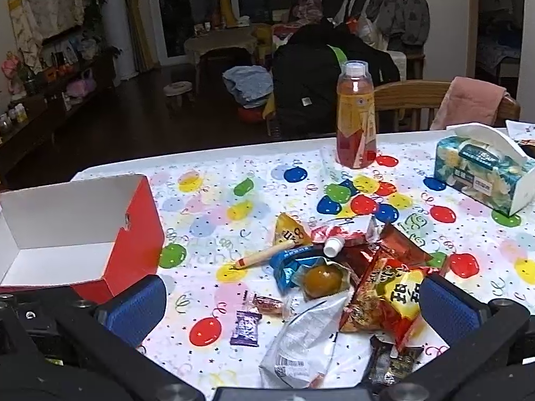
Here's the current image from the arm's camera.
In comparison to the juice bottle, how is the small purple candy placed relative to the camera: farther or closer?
closer
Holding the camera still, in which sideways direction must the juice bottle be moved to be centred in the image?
left
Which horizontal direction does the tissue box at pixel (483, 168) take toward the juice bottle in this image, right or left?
left
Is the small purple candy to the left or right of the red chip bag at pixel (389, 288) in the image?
left
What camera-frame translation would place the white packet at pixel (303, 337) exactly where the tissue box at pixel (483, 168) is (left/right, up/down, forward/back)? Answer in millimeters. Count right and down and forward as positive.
(274, -174, 172)
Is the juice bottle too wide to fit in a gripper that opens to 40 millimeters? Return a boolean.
true
